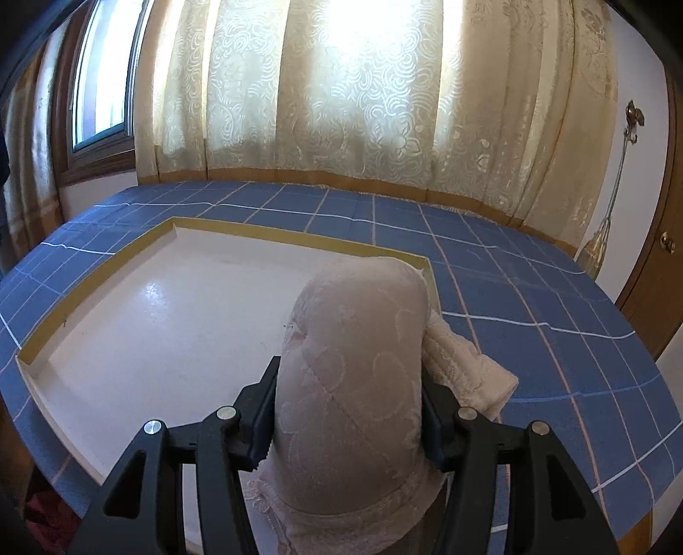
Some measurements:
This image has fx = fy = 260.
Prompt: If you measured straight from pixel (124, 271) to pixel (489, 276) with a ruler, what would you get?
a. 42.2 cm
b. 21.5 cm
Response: a

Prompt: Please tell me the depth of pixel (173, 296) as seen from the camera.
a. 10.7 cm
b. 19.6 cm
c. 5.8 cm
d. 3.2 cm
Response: b

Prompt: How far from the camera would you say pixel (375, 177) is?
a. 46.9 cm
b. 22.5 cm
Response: a

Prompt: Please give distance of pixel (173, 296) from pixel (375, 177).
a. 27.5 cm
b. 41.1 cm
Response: b

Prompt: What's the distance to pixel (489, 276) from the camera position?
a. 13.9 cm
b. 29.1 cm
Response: b

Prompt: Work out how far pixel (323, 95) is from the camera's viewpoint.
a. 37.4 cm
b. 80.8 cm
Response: a

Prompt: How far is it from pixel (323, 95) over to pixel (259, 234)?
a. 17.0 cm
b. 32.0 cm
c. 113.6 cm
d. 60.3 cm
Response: b

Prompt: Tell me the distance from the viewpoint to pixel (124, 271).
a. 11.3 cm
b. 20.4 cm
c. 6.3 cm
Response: b

